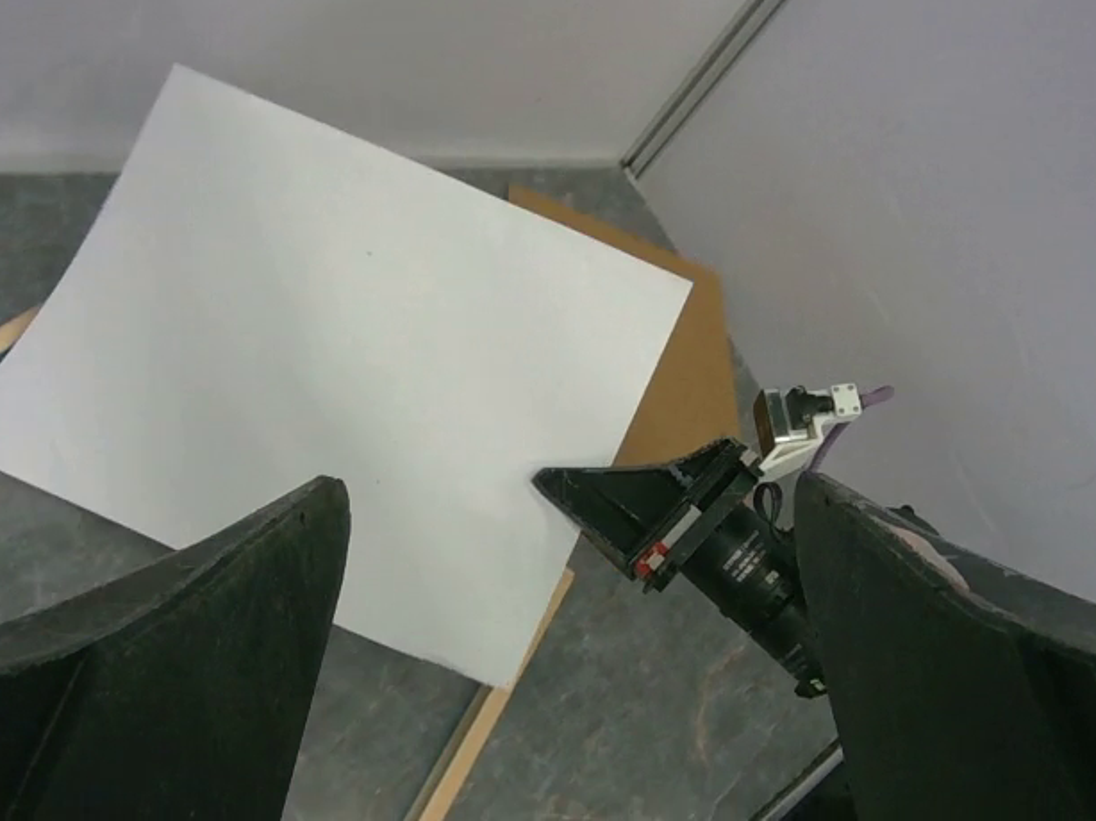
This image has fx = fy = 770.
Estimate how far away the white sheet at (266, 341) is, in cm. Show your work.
Actual size ≈ 34.7 cm
Opposite edges: (77, 255), (539, 465)
Size in the image = √((539 − 77)² + (465 − 255)²) = 507 px
Distance = focal length × actual size ÷ size in the image = 770 × 34.7 ÷ 507 = 52.7 cm
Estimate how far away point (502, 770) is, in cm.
56.0
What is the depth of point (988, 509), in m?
0.814
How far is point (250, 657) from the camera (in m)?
0.103
